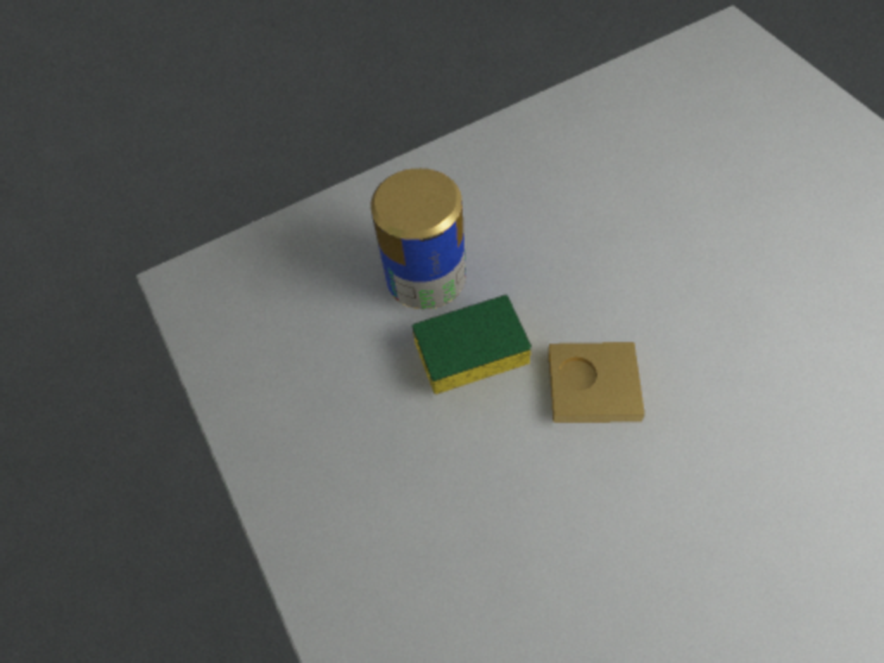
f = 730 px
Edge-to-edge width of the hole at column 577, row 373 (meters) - 0.031 metres
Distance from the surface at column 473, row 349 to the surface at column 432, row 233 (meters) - 0.102 metres
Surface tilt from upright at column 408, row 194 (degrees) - 90°
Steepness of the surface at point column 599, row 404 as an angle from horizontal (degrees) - 0°
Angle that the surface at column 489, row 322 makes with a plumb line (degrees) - 90°
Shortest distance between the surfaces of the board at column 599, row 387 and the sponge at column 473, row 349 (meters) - 0.016 metres
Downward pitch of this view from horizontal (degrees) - 59°
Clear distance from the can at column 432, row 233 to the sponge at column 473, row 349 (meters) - 0.024 metres
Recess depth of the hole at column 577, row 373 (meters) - 0.007 metres
